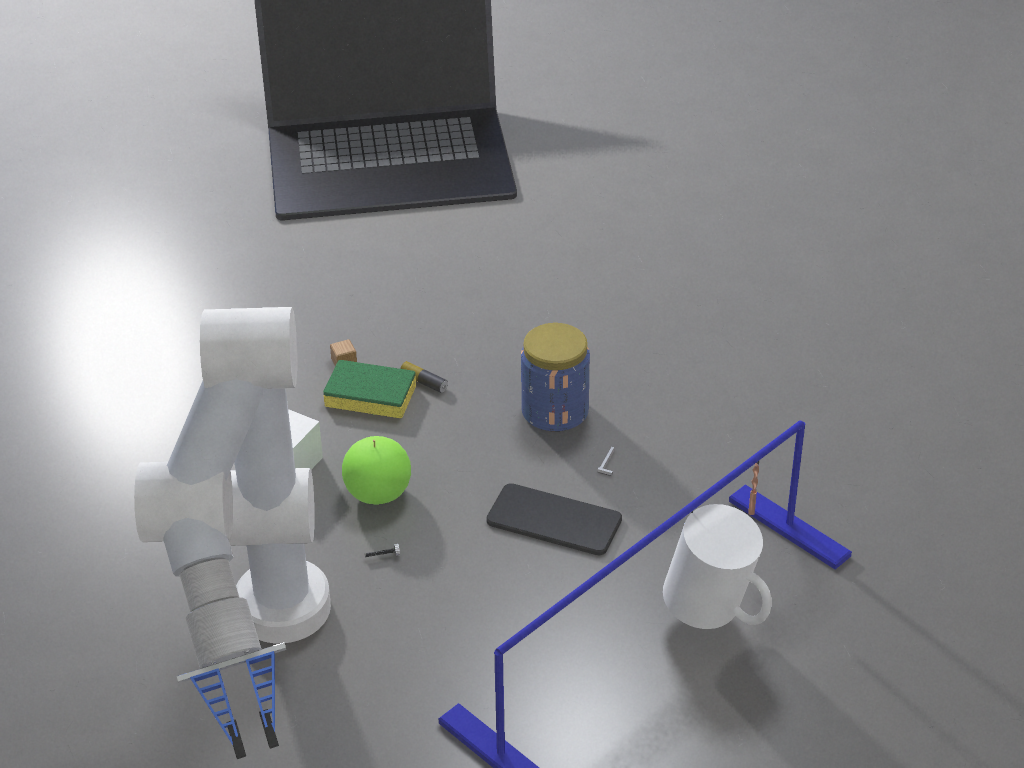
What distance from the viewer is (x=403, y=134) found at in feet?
9.371

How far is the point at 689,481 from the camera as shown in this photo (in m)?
2.293

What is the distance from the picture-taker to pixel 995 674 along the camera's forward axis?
6.750 ft

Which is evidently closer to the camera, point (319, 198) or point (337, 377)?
point (337, 377)

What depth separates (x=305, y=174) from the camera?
9.121 ft

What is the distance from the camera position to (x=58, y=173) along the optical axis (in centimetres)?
281.1

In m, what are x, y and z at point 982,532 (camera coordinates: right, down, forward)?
(0.553, 0.174, 2.222)

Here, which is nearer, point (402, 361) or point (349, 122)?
point (402, 361)

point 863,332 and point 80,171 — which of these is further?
point 80,171

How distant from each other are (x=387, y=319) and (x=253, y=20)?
33.11 inches

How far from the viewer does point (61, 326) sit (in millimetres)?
2535

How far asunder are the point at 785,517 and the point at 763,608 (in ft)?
0.753

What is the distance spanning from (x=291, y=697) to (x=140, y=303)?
2.432ft

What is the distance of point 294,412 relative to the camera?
2.307 meters

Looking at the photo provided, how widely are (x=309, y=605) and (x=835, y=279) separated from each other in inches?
36.16

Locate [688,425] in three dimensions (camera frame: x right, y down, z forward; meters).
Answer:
(0.221, 0.052, 2.370)

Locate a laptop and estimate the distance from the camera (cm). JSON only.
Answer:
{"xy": [381, 105], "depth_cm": 288.6}

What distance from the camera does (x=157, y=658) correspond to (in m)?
2.088

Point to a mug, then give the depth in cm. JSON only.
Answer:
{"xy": [715, 568], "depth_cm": 198.5}
